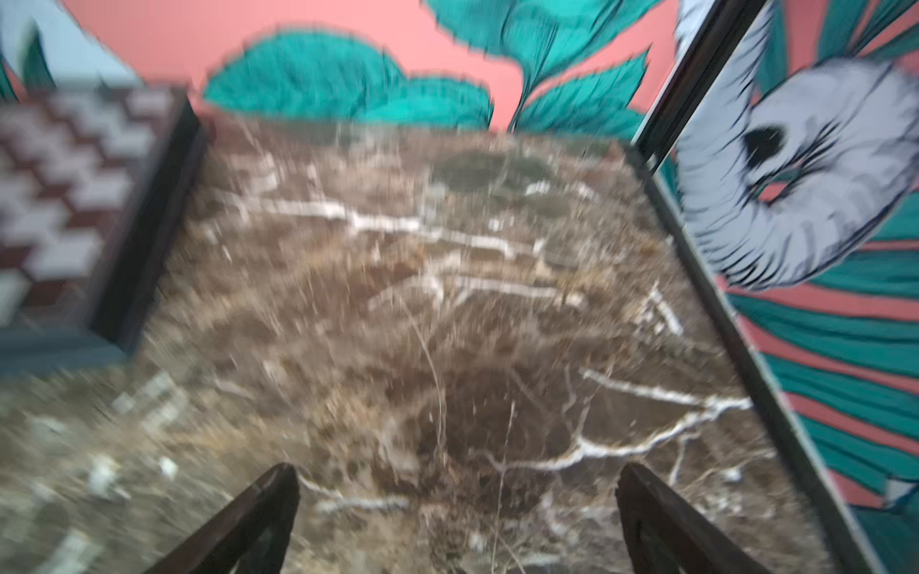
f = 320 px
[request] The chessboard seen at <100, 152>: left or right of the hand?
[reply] Left, I think.
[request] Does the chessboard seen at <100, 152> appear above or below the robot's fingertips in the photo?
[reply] The chessboard seen at <100, 152> appears above the robot's fingertips in the photo.
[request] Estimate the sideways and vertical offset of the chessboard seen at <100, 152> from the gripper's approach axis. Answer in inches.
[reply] Move the gripper 10.8 inches left and 2.7 inches up.
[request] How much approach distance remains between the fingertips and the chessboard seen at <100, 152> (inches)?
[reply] 7.9 inches along the approach axis.
